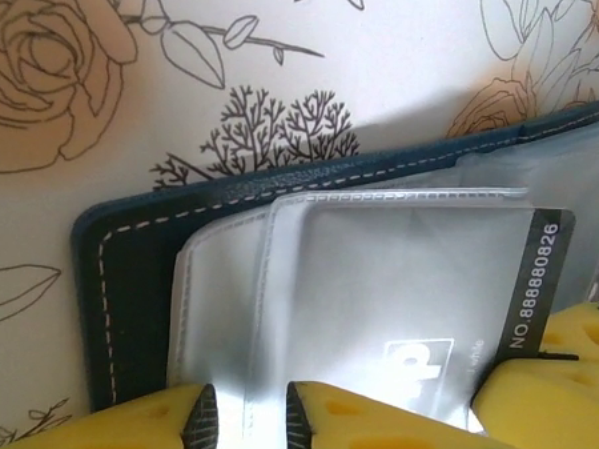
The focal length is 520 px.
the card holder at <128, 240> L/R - left
